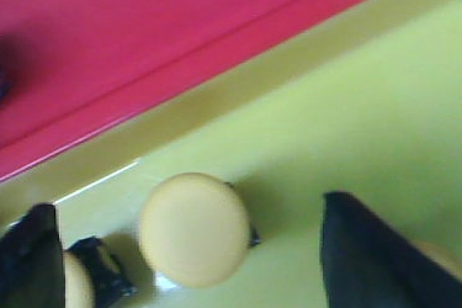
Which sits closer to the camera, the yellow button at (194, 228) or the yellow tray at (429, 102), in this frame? The yellow button
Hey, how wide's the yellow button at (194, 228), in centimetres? Approx. 3.7cm
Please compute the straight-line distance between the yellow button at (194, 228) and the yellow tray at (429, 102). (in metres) Approx. 0.139m
